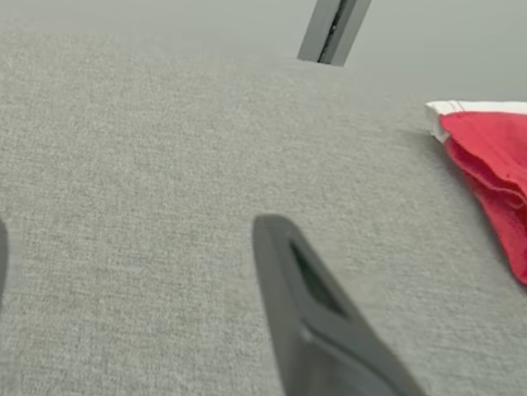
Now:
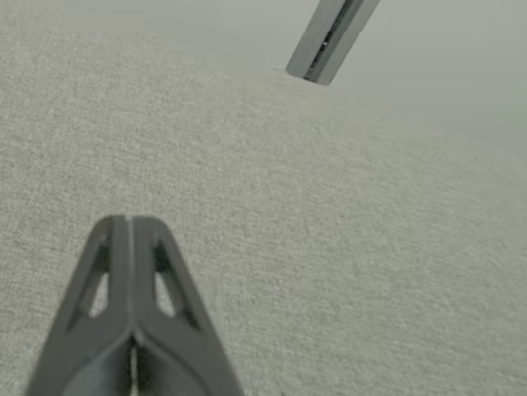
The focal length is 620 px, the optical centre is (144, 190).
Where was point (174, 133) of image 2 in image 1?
[189, 124]
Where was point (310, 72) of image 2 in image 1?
[323, 54]
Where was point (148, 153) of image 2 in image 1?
[166, 145]
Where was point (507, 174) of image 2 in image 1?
hidden
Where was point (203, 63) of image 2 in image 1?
[211, 58]
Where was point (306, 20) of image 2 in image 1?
[312, 7]
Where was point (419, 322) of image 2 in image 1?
[442, 269]
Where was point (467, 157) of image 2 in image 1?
hidden
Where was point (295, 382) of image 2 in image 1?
hidden
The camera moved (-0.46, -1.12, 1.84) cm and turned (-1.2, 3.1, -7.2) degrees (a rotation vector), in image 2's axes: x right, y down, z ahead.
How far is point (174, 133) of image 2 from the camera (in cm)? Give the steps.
Same point in image 1: (189, 124)
Lens distortion: small
Corrected for the turn = (189, 124) rotated by (1.2, -3.1, 7.2) degrees = (164, 115)
Shift in y = 115 - 133 = -18 px
Pixels from centre = 115 - 190 = -75 px
Depth = (focal length × move down - pixels from centre × move ahead) / shift = (620 × (-1.12) - (-75) × 1.84) / (-18) = (-694.4 - (-138)) / (-18) = -556.4 / (-18) = 30.9 cm
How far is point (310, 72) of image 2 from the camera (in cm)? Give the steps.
Same point in image 1: (323, 54)
Lens distortion: small
Corrected for the turn = (323, 54) rotated by (1.2, -3.1, 7.2) degrees = (304, 64)
Shift in y = 64 - 72 = -8 px, too small to triangulate
Estimated depth ≈ 83.9 cm
